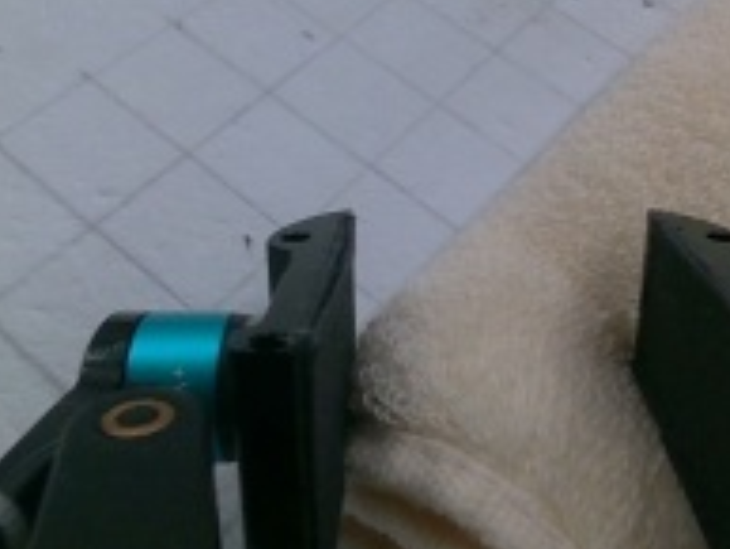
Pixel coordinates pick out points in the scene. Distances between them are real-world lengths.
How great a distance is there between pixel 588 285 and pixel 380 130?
0.171ft

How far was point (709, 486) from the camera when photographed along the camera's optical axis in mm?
81

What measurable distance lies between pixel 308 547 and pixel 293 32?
0.106m

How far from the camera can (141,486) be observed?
2.48 inches

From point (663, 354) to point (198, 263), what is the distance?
70mm

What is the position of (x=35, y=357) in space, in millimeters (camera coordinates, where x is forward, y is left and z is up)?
(118, 45, -11)

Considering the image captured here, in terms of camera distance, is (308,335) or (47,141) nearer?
(308,335)

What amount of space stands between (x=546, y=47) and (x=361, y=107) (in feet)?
0.138

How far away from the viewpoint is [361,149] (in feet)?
0.468

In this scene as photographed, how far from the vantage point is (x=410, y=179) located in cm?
14.0

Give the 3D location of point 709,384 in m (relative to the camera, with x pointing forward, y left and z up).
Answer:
(0.081, -0.035, -0.011)

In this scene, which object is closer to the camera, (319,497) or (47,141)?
(319,497)

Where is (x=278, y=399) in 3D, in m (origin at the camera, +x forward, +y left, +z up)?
(0.073, 0.007, -0.011)

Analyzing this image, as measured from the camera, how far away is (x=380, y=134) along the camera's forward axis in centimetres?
14.5

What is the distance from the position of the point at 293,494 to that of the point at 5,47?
0.109 meters

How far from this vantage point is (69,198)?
0.432ft

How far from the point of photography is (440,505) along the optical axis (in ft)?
0.281

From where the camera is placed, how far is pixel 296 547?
77mm

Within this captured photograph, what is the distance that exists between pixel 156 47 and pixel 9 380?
0.066m

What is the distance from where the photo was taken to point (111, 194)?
0.133 m
